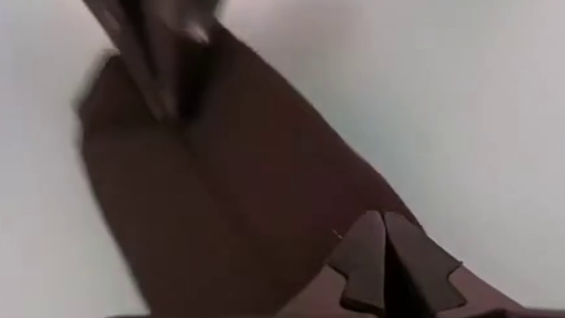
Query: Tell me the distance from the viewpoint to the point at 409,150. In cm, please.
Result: 21.0 cm
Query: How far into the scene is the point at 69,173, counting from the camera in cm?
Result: 25.8 cm
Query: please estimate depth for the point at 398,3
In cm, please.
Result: 29.6 cm
